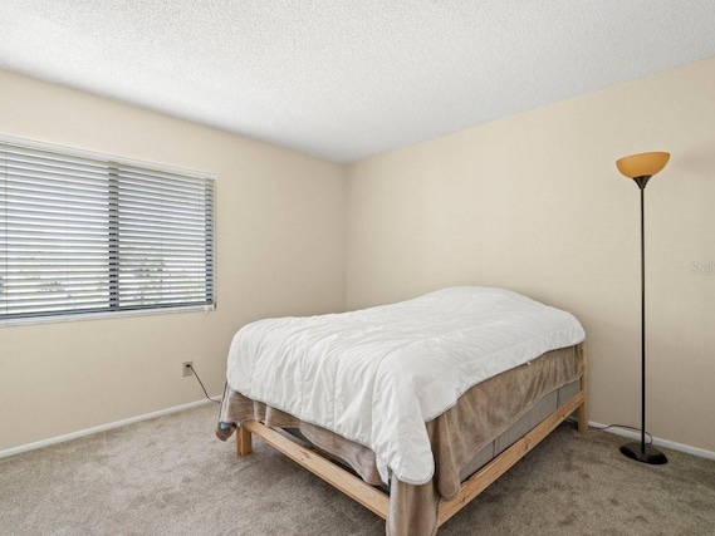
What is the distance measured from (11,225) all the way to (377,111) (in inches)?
99.6

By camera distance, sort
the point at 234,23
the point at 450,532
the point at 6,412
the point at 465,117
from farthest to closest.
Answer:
the point at 465,117 → the point at 6,412 → the point at 234,23 → the point at 450,532

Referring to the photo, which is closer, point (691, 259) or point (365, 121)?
point (691, 259)

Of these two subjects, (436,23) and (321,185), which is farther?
(321,185)

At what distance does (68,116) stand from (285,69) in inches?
58.8

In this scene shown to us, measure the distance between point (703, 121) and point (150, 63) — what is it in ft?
10.7

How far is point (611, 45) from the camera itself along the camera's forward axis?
6.73ft

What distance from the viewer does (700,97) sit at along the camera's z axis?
2218mm

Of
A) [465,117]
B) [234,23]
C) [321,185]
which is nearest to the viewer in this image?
[234,23]

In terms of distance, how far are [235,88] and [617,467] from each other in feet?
10.6

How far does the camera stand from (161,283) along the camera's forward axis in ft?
9.41

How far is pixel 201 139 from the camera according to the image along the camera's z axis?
3044mm

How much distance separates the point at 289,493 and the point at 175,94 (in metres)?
2.57

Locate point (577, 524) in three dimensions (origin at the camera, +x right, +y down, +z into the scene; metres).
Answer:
(0.94, 1.09, 1.59)

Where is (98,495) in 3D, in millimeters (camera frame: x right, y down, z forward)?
(-1269, 1114, 1786)

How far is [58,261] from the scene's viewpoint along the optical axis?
238cm

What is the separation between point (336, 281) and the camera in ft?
13.7

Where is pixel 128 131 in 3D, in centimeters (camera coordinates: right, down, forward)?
(-167, -100, 266)

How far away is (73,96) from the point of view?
2421 millimetres

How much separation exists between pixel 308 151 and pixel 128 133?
64.0 inches

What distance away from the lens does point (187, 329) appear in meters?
2.98

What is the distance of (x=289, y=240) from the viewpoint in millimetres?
3687

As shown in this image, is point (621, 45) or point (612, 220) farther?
point (612, 220)
